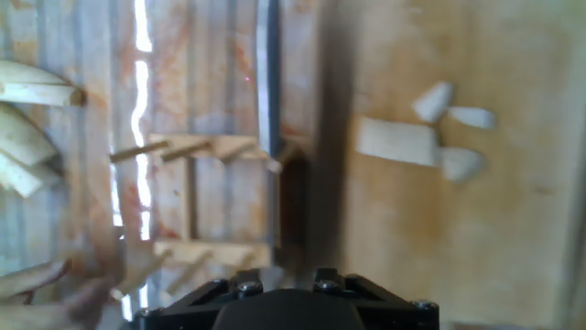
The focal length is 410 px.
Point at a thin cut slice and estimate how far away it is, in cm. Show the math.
Pixel: (397, 141)
Opposite edges: (359, 135), (437, 147)
Size in the image = √((437 - 359)² + (147 - 135)²) = 79 px
Real size ≈ 6.5 cm
Distance from the camera = focal length × real size / size in the image = 410 × 6.5 / 79 = 33.7 cm
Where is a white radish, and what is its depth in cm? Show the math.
Pixel: (430, 105)
Opposite edges: (418, 116), (452, 89)
Size in the image = √((452 - 418)² + (116 - 89)²) = 43 px
Real size ≈ 3.6 cm
Distance from the camera = focal length × real size / size in the image = 410 × 3.6 / 43 = 34.3 cm
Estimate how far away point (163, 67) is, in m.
0.408
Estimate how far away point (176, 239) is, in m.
0.437
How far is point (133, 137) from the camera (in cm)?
42.6
